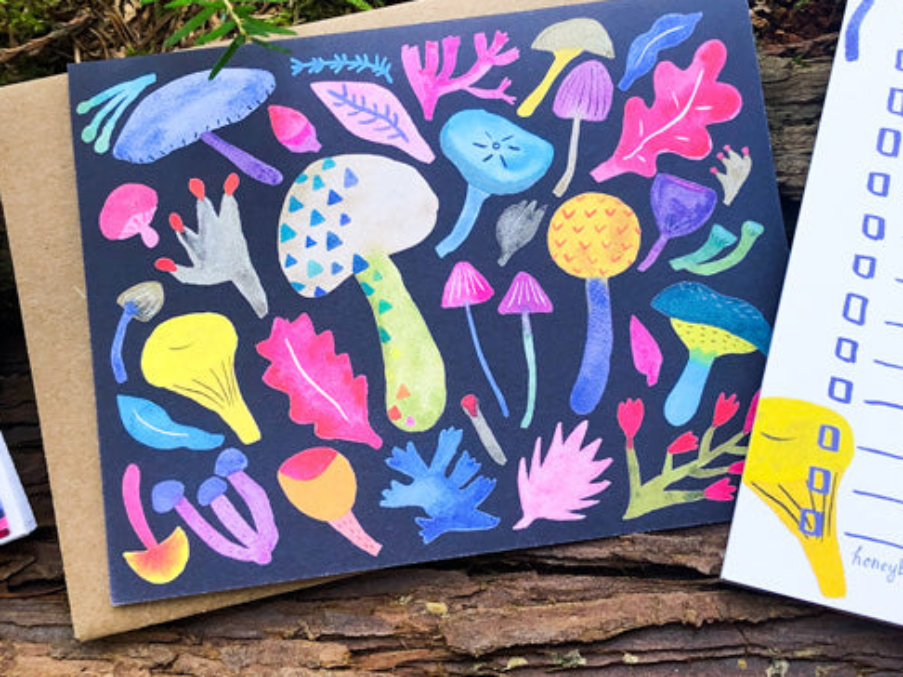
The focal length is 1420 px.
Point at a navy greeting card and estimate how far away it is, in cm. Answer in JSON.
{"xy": [422, 287], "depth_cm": 28.8}
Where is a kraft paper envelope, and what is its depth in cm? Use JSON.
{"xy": [64, 270], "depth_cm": 28.9}
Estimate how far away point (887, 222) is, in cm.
28.5
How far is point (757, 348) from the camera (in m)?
0.29
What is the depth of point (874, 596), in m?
0.27
